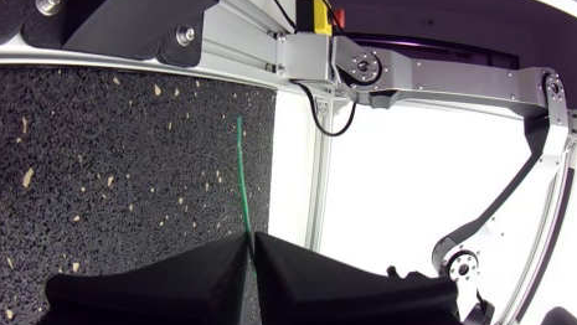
(1) Does point column 376, row 55 appear deeper in the image than point column 429, row 142?
A) Yes B) No
Solution: B
(2) Point column 454, row 146 — depth?
A) 0.664 metres B) 0.450 metres
Solution: A
(3) Depth of point column 92, row 186 from the viewer?
A) 0.035 metres B) 0.132 metres C) 0.068 metres D) 0.018 metres
Solution: B
